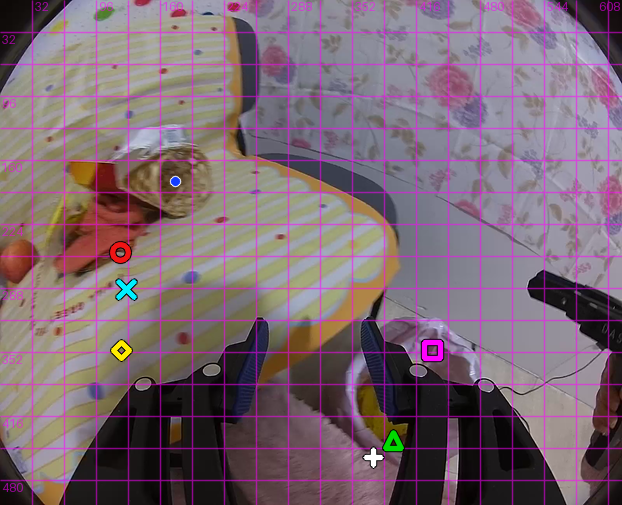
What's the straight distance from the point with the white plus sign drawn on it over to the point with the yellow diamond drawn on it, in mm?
282 millimetres
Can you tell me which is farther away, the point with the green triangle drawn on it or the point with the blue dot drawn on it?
the point with the green triangle drawn on it
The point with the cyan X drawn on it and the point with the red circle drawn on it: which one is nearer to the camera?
the point with the cyan X drawn on it
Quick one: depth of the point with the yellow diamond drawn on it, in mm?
131 millimetres
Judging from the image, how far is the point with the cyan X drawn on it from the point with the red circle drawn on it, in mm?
63 millimetres
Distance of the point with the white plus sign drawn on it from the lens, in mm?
208 millimetres
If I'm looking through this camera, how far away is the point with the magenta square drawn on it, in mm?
415 millimetres
